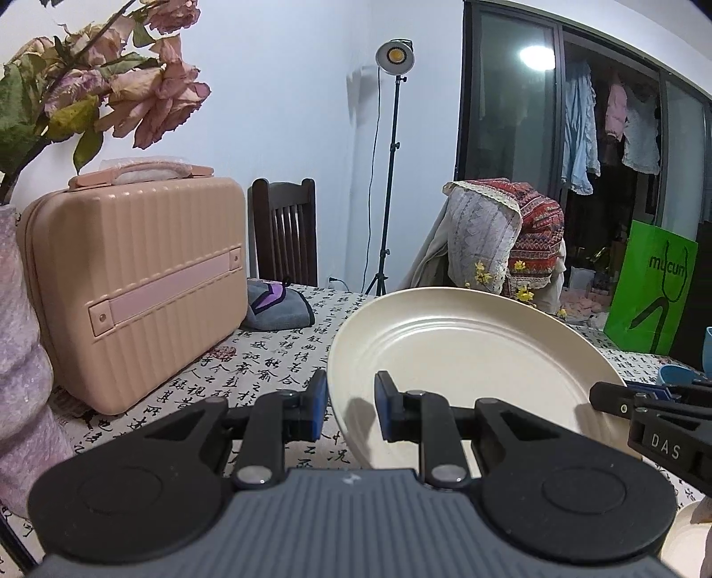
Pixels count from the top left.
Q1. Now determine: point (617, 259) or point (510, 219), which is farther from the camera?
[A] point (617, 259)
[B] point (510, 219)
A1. A

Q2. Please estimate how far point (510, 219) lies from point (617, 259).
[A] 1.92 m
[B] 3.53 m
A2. B

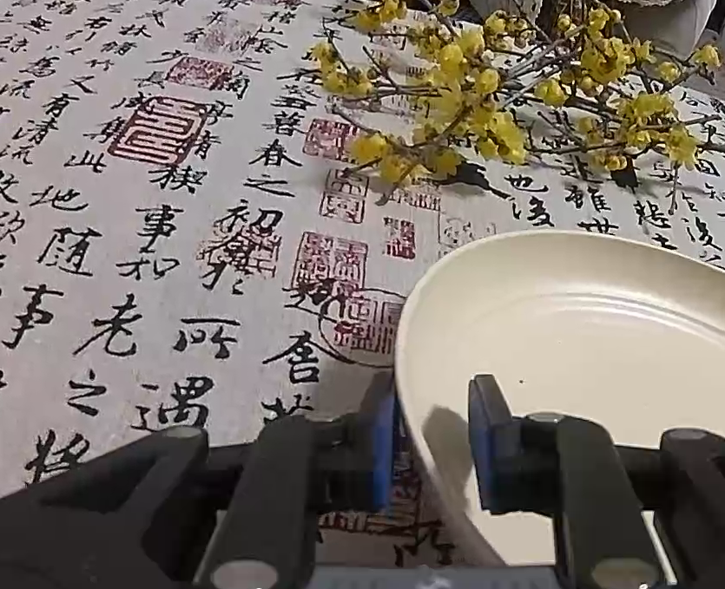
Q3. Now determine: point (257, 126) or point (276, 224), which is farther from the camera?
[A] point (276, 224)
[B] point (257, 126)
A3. B

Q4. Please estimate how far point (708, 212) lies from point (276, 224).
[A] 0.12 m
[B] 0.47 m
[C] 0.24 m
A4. C

